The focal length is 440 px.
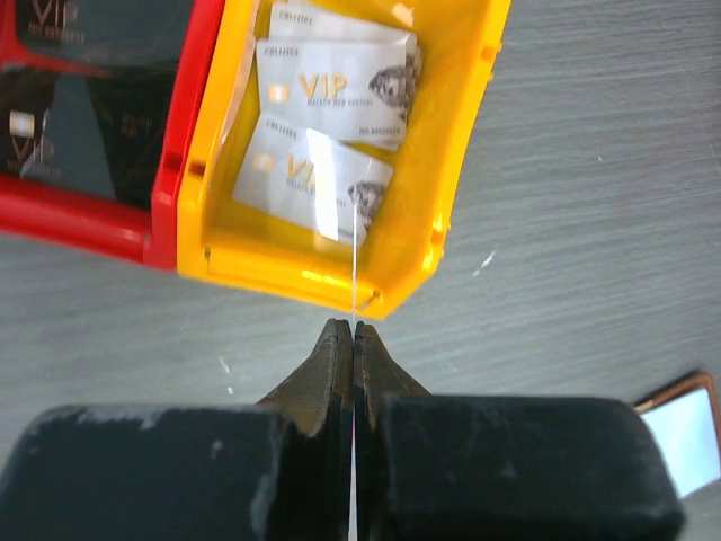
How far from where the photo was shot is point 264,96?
0.812 feet

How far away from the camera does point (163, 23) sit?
234mm

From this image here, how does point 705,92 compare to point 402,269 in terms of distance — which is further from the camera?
point 705,92

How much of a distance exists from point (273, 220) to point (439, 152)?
10.7 cm

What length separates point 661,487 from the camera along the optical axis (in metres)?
0.03

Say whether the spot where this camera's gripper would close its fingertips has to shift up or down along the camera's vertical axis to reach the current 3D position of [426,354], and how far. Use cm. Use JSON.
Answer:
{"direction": "down", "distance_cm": 3.9}

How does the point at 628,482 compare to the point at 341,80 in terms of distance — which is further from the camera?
the point at 341,80

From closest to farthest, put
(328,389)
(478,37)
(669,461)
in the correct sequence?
(328,389), (478,37), (669,461)

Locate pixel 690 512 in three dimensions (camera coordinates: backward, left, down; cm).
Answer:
(-40.2, -30.1, 21.9)

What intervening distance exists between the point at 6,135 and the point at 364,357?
0.800 feet

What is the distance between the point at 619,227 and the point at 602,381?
0.12 m

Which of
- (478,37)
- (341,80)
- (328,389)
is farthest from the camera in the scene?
(341,80)

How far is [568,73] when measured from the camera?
29.6cm

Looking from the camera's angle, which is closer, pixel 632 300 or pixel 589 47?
pixel 589 47

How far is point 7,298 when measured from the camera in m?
0.25

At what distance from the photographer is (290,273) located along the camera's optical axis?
236 millimetres

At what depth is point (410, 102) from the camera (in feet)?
0.88

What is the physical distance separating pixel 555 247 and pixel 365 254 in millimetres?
144

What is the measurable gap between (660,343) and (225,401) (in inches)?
13.41

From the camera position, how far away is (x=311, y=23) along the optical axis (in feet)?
0.81

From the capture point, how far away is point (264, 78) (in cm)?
24.5

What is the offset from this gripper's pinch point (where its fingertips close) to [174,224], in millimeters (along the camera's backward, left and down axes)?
(-47, 80, -40)

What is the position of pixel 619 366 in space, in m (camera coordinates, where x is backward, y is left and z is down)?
(-0.352, -0.207, 0.075)

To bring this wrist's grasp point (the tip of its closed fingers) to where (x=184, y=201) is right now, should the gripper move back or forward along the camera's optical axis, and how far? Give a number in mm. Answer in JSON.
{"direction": "forward", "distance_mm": 36}

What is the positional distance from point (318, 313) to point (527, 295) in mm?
153

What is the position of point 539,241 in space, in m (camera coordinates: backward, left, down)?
(-0.315, -0.127, -0.022)

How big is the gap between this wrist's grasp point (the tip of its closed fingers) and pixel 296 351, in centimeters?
15.0
